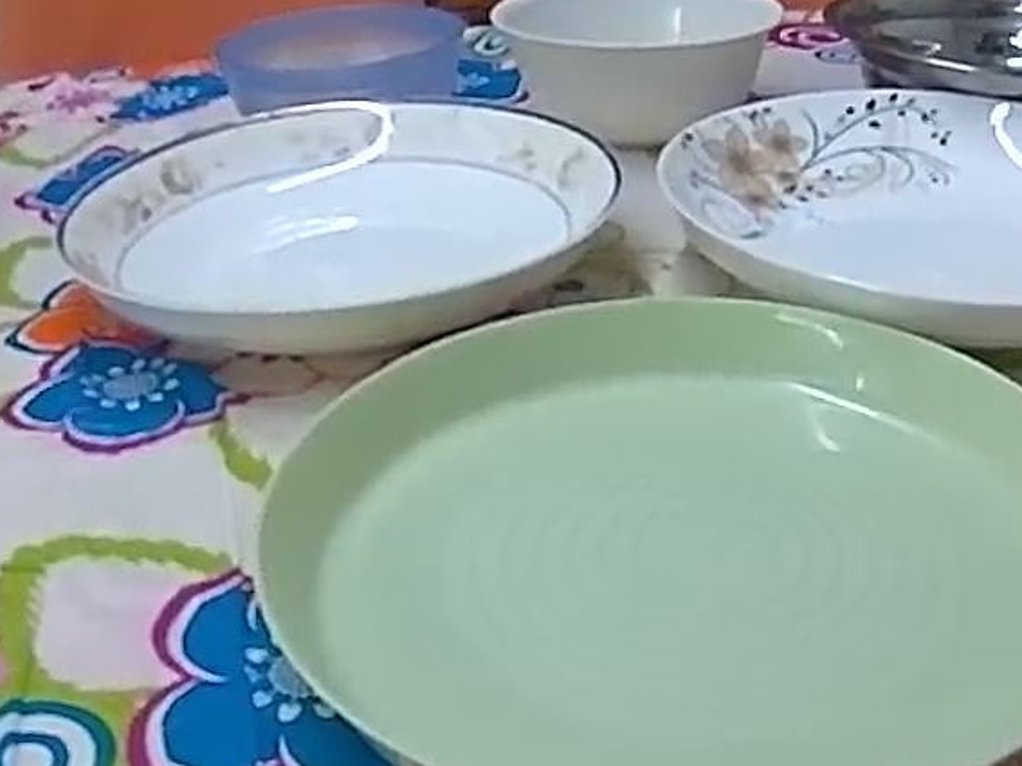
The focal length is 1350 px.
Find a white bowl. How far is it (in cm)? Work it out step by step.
Position in the image: (628, 60)
Opposite edges: (516, 62), (759, 62)
Span in pixels = 759 - 516 = 243 px
Physical span ≈ 9.2 cm
Distance = focal length × physical span / span in pixels = 1350 × 9.2 / 243 = 51.1 cm
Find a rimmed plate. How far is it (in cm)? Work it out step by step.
Position in the image: (318, 229)
Opposite edges: (60, 243), (607, 213)
Span in pixels = √((607 - 60)² + (243 - 213)²) = 548 px
Physical span ≈ 16.8 cm
Distance = focal length × physical span / span in pixels = 1350 × 16.8 / 548 = 41.4 cm
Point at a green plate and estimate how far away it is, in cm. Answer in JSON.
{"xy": [658, 579], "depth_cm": 28.3}
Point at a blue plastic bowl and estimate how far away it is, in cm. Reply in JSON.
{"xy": [267, 76], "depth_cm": 47.9}
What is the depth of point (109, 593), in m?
0.283
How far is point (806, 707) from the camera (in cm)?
24.8
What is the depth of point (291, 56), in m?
0.545
